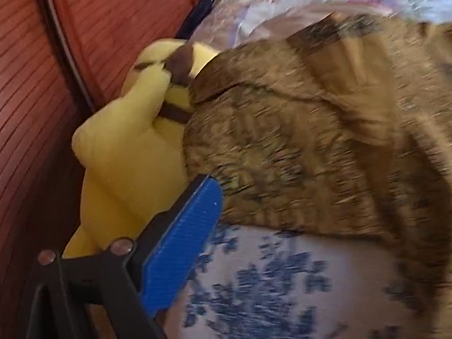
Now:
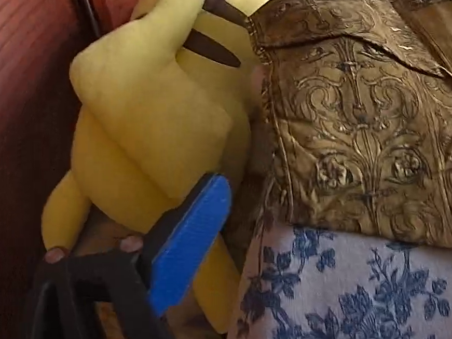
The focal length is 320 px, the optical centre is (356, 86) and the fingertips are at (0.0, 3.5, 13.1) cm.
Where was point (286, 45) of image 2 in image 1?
[207, 99]
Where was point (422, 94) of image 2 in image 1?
[299, 116]
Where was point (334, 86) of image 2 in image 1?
[229, 119]
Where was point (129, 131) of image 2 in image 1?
[118, 182]
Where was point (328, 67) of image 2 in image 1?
[225, 107]
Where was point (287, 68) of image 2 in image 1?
[201, 113]
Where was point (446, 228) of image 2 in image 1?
[325, 218]
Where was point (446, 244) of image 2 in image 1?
[324, 231]
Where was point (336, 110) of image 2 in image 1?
[230, 135]
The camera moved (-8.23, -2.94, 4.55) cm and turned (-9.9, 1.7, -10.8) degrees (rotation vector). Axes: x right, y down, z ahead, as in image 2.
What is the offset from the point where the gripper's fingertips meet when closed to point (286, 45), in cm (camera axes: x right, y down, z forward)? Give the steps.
Match in image 1: (207, 99)
Lens distortion: too large to triangulate
Depth by eye ≈ 18.3 cm
Right of the camera = (x - centre x) · depth / focal length = (286 - 356) · 18.3 / 320 = -4.0 cm
Down from the camera = (y - centre y) · depth / focal length = (45 - 86) · 18.3 / 320 = -2.3 cm
Offset = (right, down, depth) - fingertips = (-4.0, -2.3, 18.3) - (0.0, 3.5, 13.1) = (-4.0, -5.8, 5.2) cm
If I closed now, would that point be between the fingertips? no
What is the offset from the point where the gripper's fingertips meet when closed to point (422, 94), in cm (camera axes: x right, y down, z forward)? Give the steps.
Match in image 1: (299, 116)
Lens distortion: small
With the camera's turn undone = (299, 116) rotated by (9.9, -1.7, 10.8) degrees = (290, 49)
Parallax in x = 290 - 422 = -132 px
Pixels from centre = 290 - 356 = -66 px
Depth = (focal length · move right - pixels from centre · move ahead) / parallax = (320 · (-8.23) - (-66) · 4.55) / (-132) = (-2633.6 - (-300.3)) / (-132) = -2333.3 / (-132) = 17.7 cm
Right of the camera = (x - centre x) · depth / focal length = (422 - 356) · 17.7 / 320 = 3.7 cm
Down from the camera = (y - centre y) · depth / focal length = (94 - 86) · 17.7 / 320 = 0.4 cm
Offset = (right, down, depth) - fingertips = (3.7, 0.4, 17.7) - (0.0, 3.5, 13.1) = (3.7, -3.1, 4.6) cm
If I closed now, would that point be between the fingertips? no
